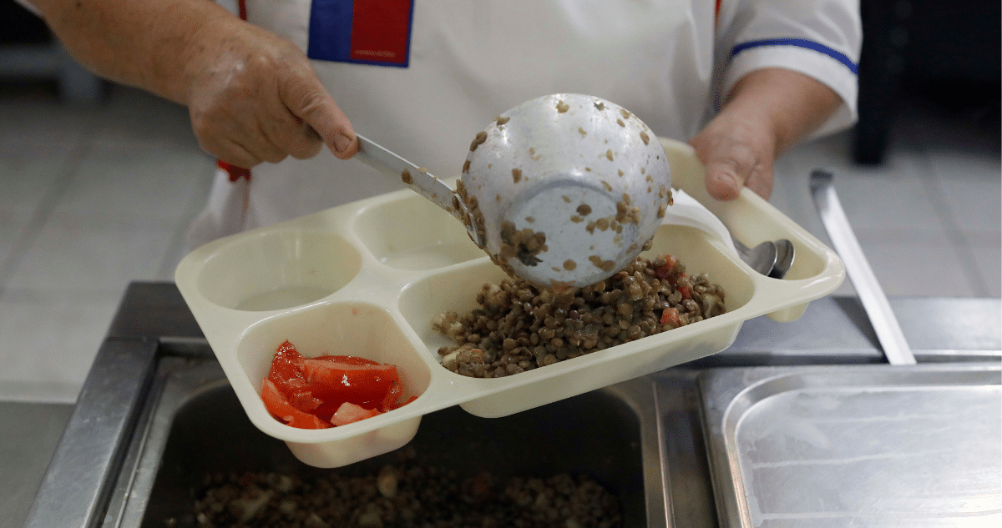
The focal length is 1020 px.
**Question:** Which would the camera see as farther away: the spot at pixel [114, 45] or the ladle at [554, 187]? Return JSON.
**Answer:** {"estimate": "spot at pixel [114, 45]"}

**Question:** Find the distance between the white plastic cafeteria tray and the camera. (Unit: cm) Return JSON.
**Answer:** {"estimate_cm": 63.2}

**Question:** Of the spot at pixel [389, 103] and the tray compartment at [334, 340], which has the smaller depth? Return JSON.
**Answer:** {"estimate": "tray compartment at [334, 340]"}

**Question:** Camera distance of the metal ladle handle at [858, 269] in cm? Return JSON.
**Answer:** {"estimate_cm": 68.0}

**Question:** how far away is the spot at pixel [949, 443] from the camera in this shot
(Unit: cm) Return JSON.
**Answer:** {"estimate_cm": 57.7}

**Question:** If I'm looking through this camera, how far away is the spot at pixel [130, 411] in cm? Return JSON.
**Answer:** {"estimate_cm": 59.3}

